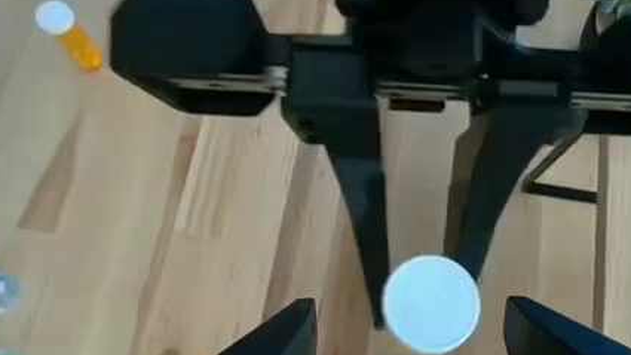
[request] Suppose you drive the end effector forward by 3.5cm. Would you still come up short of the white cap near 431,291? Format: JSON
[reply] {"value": false}
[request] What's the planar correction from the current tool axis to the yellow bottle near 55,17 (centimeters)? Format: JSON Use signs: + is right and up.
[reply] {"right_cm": -26.3, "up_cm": 8.4}
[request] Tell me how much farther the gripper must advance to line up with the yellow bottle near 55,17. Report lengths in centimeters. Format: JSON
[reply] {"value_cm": 31.7}
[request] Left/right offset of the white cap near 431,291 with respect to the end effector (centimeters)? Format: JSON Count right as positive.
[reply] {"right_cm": 0.5}
